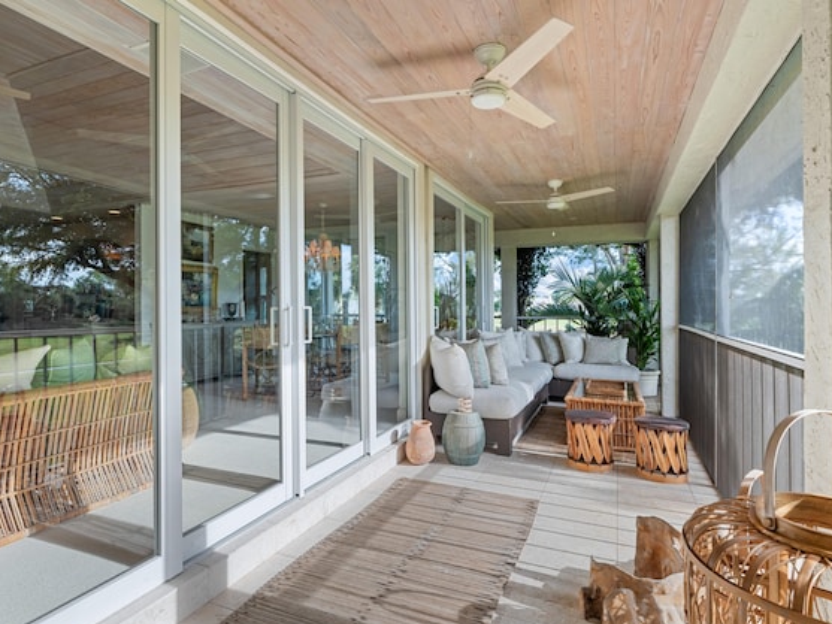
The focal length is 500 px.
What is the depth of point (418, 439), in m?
4.016
